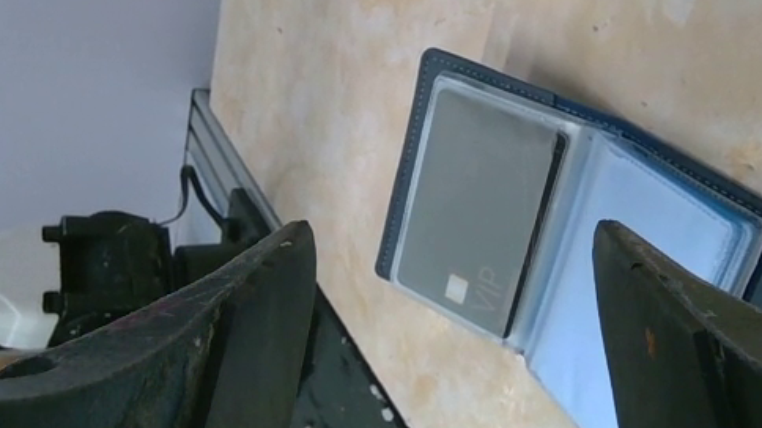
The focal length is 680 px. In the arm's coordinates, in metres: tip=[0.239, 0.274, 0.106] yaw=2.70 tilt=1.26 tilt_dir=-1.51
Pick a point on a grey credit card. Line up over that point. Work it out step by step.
Grey credit card: pixel (493, 153)
Where the gripper would land: (691, 232)
Gap right in the image ≈ -0.076 m
Gap up in the image ≈ 0.028 m
Image right, in the arm's axes = (cos(yaw), sin(yaw)) = (cos(2.70), sin(2.70)) = (-0.904, 0.427)
Image up, in the arm's axes = (-sin(yaw), cos(yaw)) = (-0.427, -0.904)
Move = gap right × image right + gap up × image up = -0.076 × (-0.904, 0.427) + 0.028 × (-0.427, -0.904) = (0.057, -0.058) m
Goal = tip + move = (0.239, 0.274) + (0.057, -0.058) = (0.296, 0.216) m
Distance to move = √(0.057² + (-0.058)²) = 0.081 m
Lined up before moving (within 0.02 m)? 0.081 ≥ 0.02, so no
